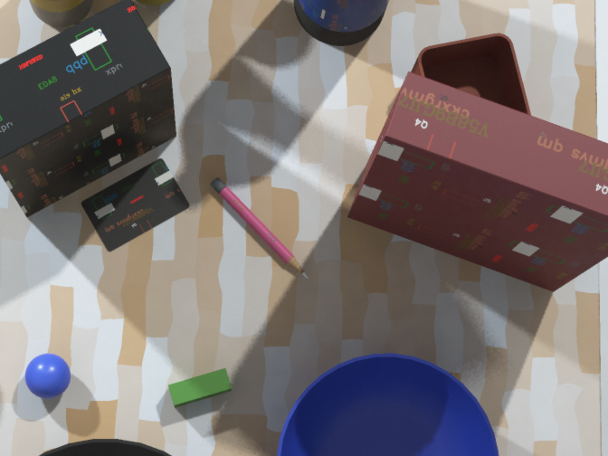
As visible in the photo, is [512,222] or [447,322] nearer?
[512,222]

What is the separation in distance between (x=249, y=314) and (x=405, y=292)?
0.145 meters

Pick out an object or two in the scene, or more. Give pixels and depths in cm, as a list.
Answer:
- box [73,107]: 110.4 cm
- pen [256,224]: 129.6 cm
- block [200,387]: 124.9 cm

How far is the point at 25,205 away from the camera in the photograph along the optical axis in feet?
4.116

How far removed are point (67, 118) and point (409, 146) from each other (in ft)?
0.886

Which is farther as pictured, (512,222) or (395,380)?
(395,380)

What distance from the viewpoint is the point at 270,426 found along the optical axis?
1271 millimetres

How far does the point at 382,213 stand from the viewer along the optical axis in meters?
1.253

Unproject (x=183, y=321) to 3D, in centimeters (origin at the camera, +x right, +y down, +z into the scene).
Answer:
(-10.9, 8.5, 128.5)

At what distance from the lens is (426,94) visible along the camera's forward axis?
3.415 feet

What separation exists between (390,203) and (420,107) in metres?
0.184

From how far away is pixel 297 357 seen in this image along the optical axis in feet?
4.217

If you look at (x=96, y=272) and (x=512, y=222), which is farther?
(x=96, y=272)

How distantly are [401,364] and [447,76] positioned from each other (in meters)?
0.287

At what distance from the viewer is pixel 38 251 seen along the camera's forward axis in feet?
4.228

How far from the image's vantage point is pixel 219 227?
130.4 cm

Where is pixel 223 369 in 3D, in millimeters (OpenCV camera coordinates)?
(-71, 125, 1254)

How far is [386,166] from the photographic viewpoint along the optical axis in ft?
3.627
